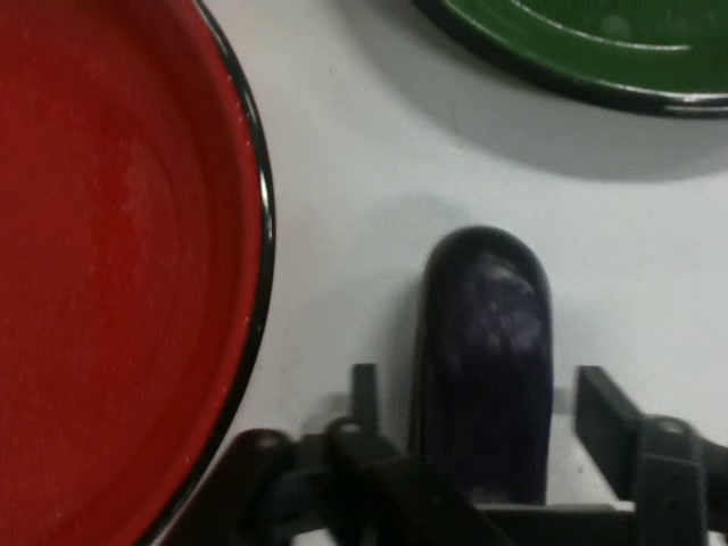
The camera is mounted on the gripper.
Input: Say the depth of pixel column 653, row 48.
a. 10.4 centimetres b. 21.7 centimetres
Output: b
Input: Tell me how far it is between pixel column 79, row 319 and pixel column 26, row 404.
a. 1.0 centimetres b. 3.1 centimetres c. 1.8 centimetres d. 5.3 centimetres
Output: b
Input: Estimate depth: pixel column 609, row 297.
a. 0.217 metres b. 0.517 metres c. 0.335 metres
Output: a
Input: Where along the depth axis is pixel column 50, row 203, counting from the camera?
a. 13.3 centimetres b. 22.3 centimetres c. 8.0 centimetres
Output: b
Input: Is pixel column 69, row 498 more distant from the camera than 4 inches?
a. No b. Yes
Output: b
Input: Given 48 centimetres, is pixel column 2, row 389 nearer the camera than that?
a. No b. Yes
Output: b
